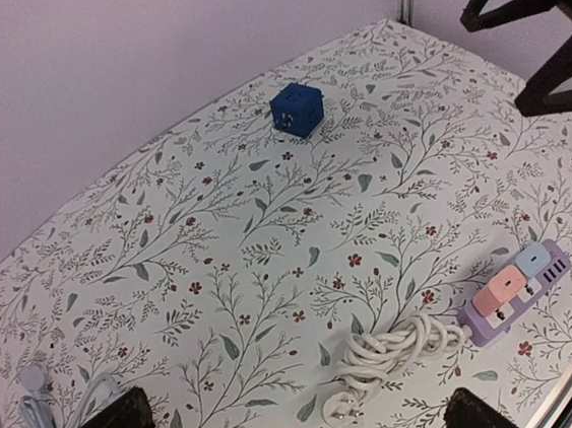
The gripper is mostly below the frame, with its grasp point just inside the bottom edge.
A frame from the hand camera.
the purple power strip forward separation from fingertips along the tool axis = 0.181 m.
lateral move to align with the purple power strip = Right: 0.189 m.
